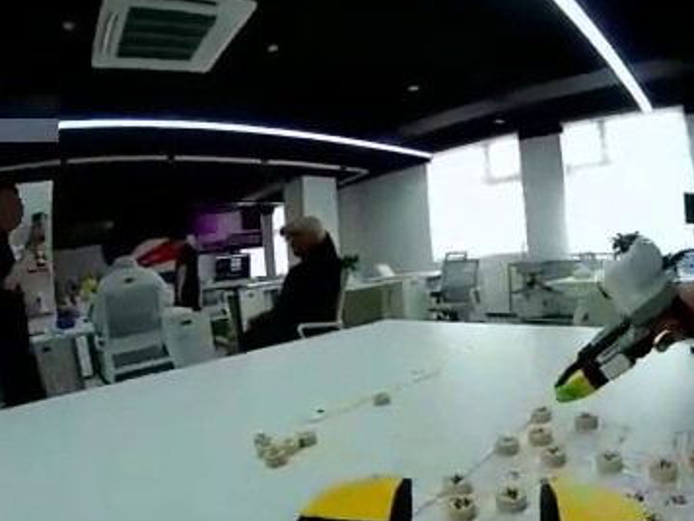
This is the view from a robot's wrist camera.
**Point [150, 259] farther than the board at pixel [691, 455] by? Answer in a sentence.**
The camera's distance to point [150, 259] is greater than its distance to the board at pixel [691, 455] by 17.0 feet.

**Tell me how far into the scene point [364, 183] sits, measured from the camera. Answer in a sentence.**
The estimated depth of point [364, 183] from the camera is 23.9 feet.

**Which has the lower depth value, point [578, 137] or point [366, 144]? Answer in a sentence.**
Between point [366, 144] and point [578, 137], the nearer to the camera turns out to be point [578, 137].

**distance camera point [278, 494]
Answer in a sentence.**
Relative to the camera, point [278, 494] sits at a depth of 1.2 feet.

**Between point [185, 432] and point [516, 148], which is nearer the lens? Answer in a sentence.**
In the depth comparison of point [516, 148] and point [185, 432], the closer one is point [185, 432].

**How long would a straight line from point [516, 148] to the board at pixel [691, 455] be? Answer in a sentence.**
Going straight from point [516, 148] to the board at pixel [691, 455] covers 18.1 feet.

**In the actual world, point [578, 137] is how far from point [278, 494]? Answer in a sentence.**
Measured point to point, point [578, 137] and point [278, 494] are 17.3 feet apart.

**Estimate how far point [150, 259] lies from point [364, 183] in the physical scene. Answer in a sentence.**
The vector from point [364, 183] to point [150, 259] has a length of 12.7 feet.

